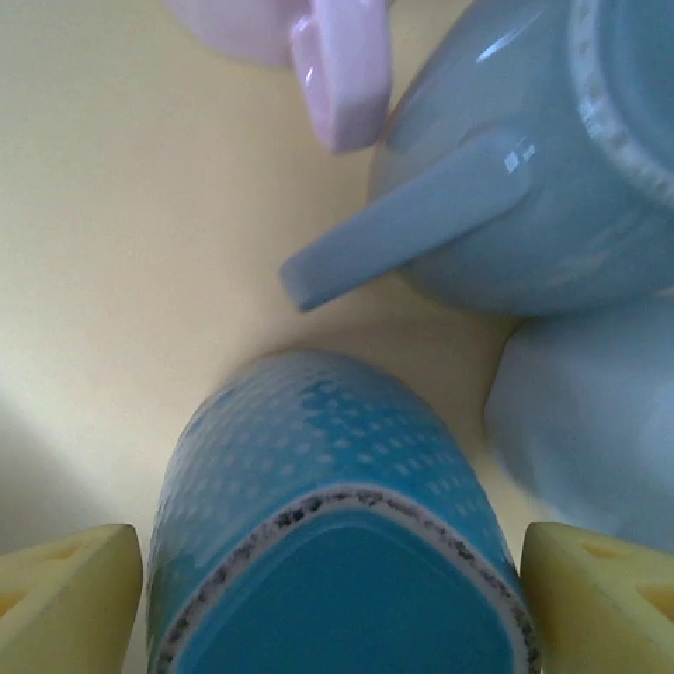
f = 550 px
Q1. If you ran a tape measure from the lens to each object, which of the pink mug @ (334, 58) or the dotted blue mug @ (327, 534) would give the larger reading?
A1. the pink mug

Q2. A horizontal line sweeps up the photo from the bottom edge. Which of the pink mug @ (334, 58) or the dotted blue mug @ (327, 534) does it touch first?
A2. the dotted blue mug

